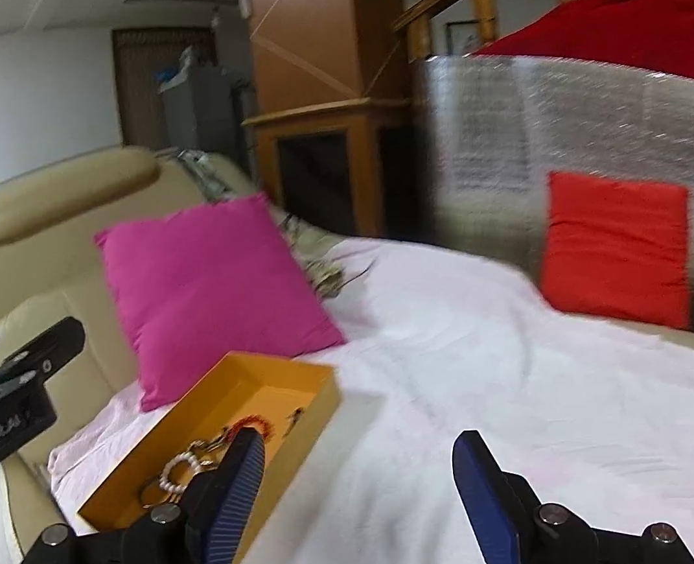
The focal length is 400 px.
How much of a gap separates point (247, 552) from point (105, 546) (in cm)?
37.0

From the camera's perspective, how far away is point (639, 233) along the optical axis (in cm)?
77.1

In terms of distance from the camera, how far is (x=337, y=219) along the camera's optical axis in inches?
46.88

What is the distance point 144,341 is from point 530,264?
102.8cm

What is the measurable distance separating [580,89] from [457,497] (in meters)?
0.991

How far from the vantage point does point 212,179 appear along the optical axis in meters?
1.067

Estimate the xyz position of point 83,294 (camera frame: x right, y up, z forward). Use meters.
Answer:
(-0.514, -0.009, 0.656)

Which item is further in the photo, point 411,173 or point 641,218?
point 411,173

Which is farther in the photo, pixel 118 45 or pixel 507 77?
pixel 118 45

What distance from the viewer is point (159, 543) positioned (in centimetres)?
6.2

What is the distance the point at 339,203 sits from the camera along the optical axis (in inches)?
45.78

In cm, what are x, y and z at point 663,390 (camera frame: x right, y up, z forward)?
(50.5, -15.5, 46.9)

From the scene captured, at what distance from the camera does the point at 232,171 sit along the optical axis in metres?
1.167

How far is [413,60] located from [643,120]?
2.239 feet

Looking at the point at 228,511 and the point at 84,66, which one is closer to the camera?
the point at 228,511

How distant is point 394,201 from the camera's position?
1162 mm

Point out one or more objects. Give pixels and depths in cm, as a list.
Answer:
- tray (284,380): 59.8 cm

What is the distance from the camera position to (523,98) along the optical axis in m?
0.922
